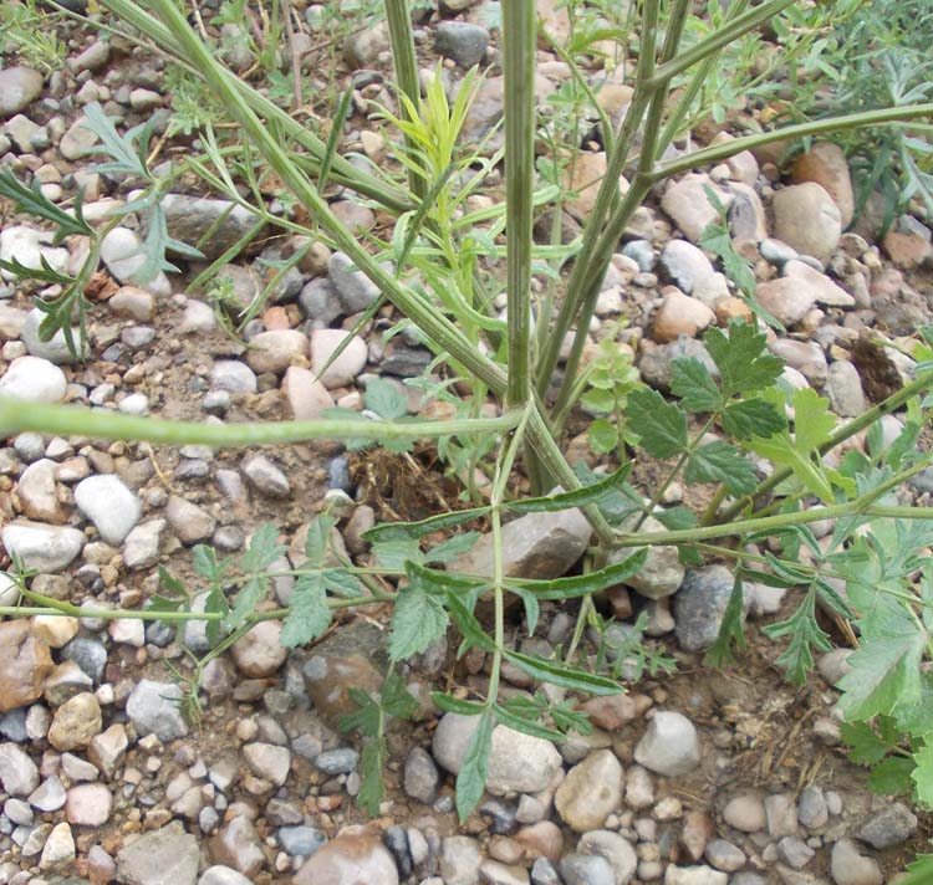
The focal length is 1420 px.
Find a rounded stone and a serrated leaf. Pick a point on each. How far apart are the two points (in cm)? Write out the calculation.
Rounded stone: at (669, 745), depth ~ 59.6 cm
Serrated leaf: at (562, 674), depth ~ 46.2 cm
Offset across the image ~ 7.5 cm
Depth offset = 59.6 - 46.2 = 13.4 cm
Straight-line distance = sqrt(offset across the image**2 + depth offset**2) = sqrt(7.5**2 + 13.4**2) = 15.4 cm
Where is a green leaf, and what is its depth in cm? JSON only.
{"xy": [572, 496], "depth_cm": 46.5}
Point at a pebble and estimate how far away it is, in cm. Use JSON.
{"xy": [504, 757], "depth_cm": 59.6}
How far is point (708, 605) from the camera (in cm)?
62.1
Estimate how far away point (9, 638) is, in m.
0.595
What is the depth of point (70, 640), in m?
0.610
